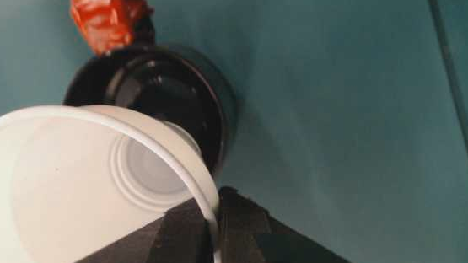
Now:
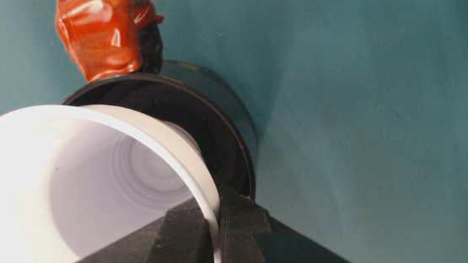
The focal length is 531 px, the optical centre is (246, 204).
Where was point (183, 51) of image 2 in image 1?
[175, 39]
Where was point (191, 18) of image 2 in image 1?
[180, 12]
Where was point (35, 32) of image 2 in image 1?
[59, 32]
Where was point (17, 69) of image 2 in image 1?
[46, 63]
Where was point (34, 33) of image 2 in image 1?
[58, 33]
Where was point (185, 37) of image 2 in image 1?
[175, 28]
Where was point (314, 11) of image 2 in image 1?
[276, 0]
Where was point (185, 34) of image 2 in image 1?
[176, 25]
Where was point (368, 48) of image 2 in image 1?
[322, 26]
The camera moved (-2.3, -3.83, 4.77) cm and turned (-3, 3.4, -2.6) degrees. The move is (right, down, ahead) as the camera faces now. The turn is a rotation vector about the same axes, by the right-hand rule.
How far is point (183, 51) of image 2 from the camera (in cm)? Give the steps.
Same point in image 1: (175, 39)
Lens distortion: small
With the camera's turn undone = (175, 39) rotated by (3, -3.4, 2.6) degrees = (149, 2)
Parallax in y = 2 - 51 = -49 px
Pixels from centre = 2 - 204 = -202 px
Depth = (focal length * move down - pixels from centre * move ahead) / parallax = (531 * (-3.83) - (-202) * 4.77) / (-49) = (-2033.73 - (-963.54)) / (-49) = -1070.19 / (-49) = 21.8 cm
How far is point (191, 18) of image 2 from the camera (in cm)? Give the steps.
Same point in image 1: (180, 12)
Lens distortion: small
With the camera's turn undone = (180, 12) rotated by (3, -3.4, 2.6) degrees = (156, -26)
Parallax in y = -26 - 18 = -44 px
Pixels from centre = -26 - 204 = -230 px
Depth = (focal length * move down - pixels from centre * move ahead) / parallax = (531 * (-3.83) - (-230) * 4.77) / (-44) = (-2033.73 - (-1097.1)) / (-44) = -936.63 / (-44) = 21.3 cm
